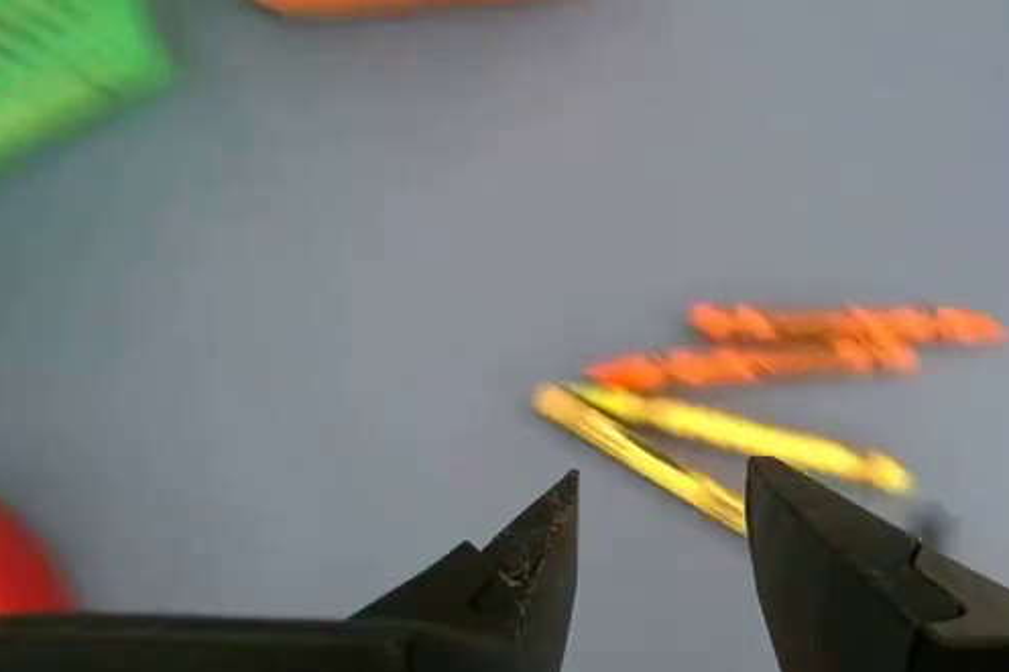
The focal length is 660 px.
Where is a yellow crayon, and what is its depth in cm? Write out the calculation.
Pixel: (727, 430)
Opposite edges: (565, 388), (912, 479)
Span in pixels = √((912 − 565)² + (479 − 388)²) = 359 px
True span ≈ 9.9 cm
Depth = focal length × true span ÷ span in pixels = 660 × 9.9 ÷ 359 = 18.2 cm
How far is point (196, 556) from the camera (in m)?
0.170
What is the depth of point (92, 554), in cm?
16.9
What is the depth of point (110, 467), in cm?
17.8
